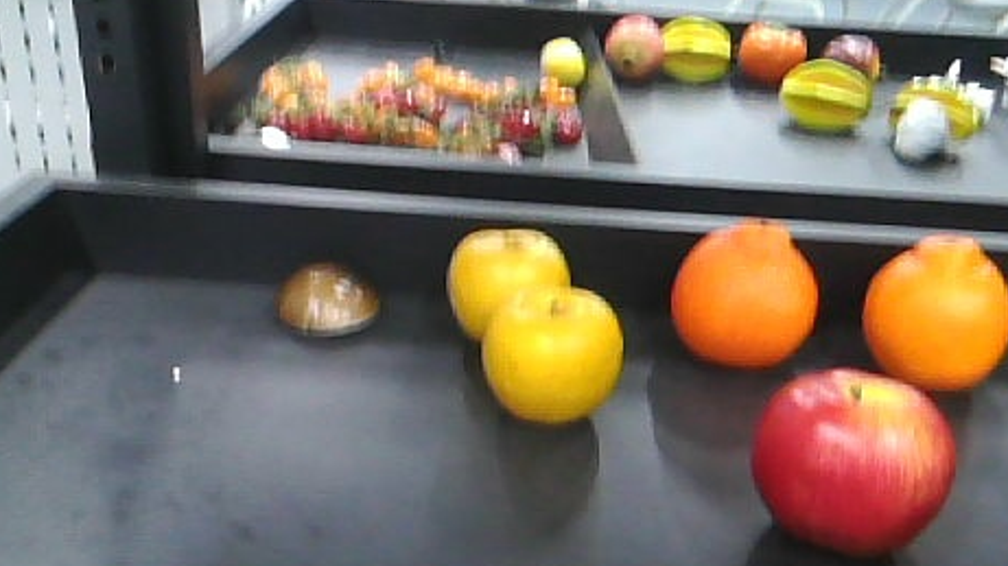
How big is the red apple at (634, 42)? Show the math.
Real span: about 8.5 cm
Edge pixels: (634, 16), (634, 79)
Span in the image = 79 - 16 = 63 px
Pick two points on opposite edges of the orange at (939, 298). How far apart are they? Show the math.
Real span: about 10.5 cm
Edge pixels: (939, 234), (939, 390)
Span in the image = 390 - 234 = 156 px
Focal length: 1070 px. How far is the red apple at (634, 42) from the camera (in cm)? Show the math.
Depth = focal length * real span / span in the image = 1070 * 8.5 / 63 = 144.4 cm
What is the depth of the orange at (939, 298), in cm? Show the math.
Depth = focal length * real span / span in the image = 1070 * 10.5 / 156 = 72.0 cm
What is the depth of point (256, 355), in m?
0.707
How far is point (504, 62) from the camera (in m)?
1.524
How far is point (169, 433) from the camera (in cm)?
60.9
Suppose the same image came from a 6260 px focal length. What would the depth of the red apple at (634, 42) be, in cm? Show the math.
Depth = focal length * real span / span in the image = 6260 * 8.5 / 63 = 844.6 cm
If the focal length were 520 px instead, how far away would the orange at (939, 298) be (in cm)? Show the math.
Depth = focal length * real span / span in the image = 520 * 10.5 / 156 = 35.0 cm
